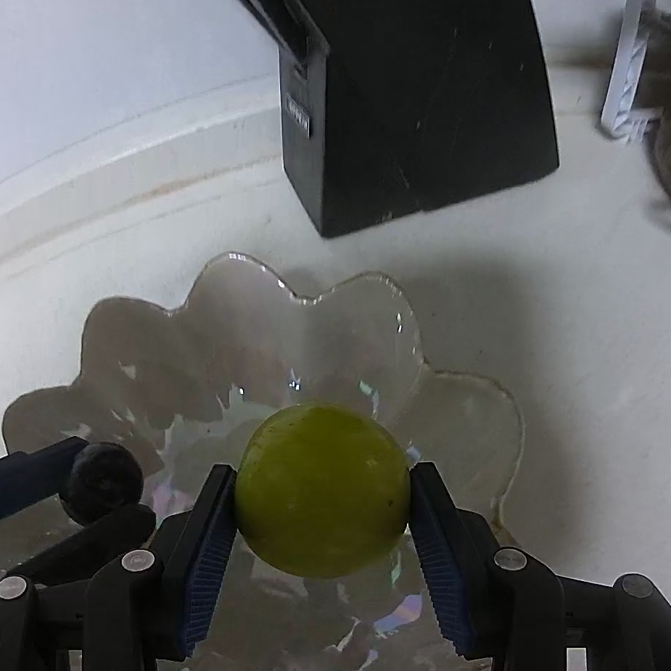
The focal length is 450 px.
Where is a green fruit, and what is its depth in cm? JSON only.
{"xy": [321, 484], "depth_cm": 10.1}
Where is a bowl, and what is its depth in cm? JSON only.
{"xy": [297, 655], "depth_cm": 14.0}
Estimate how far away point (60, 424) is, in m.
0.17
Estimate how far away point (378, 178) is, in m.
0.23
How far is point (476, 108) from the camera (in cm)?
20.1
